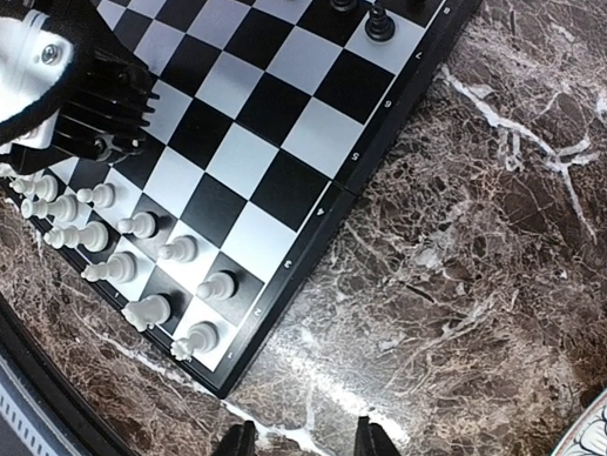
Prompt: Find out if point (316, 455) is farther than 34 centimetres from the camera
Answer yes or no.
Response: no

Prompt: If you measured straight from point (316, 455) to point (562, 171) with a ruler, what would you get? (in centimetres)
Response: 22.0 centimetres

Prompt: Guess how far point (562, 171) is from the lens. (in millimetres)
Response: 185 millimetres

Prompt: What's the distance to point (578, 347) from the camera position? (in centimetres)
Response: 18.3 centimetres

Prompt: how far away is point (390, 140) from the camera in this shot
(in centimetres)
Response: 19.5 centimetres

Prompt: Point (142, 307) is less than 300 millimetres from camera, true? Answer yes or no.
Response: yes

